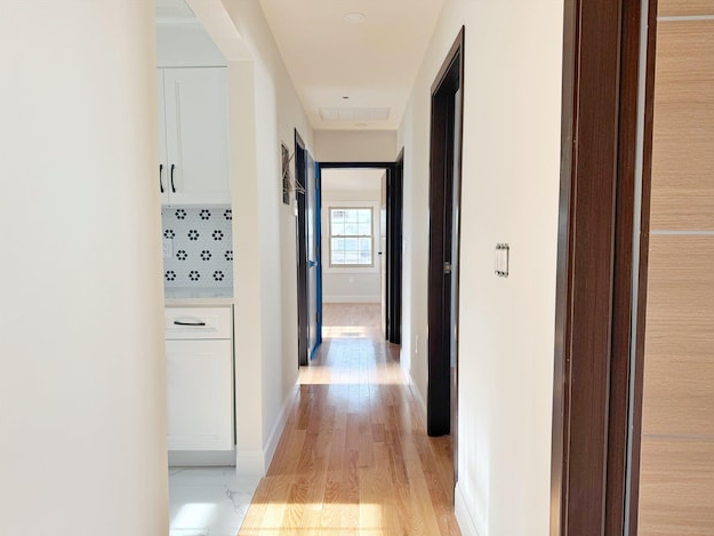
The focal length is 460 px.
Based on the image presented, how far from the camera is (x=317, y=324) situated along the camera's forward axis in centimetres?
543

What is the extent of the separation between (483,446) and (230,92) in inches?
75.8

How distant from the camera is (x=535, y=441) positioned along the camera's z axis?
46.8 inches

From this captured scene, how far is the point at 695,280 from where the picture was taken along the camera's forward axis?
1.02 m

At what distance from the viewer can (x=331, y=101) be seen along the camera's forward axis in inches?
166

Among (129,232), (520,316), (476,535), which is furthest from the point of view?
(476,535)

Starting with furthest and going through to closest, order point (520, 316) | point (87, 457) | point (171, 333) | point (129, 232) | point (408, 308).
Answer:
1. point (408, 308)
2. point (171, 333)
3. point (520, 316)
4. point (129, 232)
5. point (87, 457)

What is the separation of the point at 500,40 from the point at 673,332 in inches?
39.3

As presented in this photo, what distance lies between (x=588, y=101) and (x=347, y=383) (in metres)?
3.41

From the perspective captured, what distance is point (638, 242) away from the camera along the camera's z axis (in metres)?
0.96

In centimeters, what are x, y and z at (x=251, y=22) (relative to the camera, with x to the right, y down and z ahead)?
(-51, -119, 225)

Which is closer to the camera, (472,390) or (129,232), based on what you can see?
(129,232)

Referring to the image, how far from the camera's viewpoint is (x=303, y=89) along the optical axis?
3894 mm

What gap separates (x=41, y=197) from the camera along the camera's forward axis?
2.54ft

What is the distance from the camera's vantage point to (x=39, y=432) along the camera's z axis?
771 mm

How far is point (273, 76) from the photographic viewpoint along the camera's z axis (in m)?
2.85

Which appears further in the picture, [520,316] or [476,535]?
[476,535]

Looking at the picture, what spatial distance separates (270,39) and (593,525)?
9.11 ft

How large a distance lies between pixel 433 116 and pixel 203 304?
5.48 feet

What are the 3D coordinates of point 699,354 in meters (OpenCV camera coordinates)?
(0.76, 0.19, 1.02)

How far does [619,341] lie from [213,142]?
7.38ft

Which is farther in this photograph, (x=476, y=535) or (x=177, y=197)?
(x=177, y=197)

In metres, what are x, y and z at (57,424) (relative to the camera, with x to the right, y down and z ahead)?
(-0.53, 0.28, 0.82)
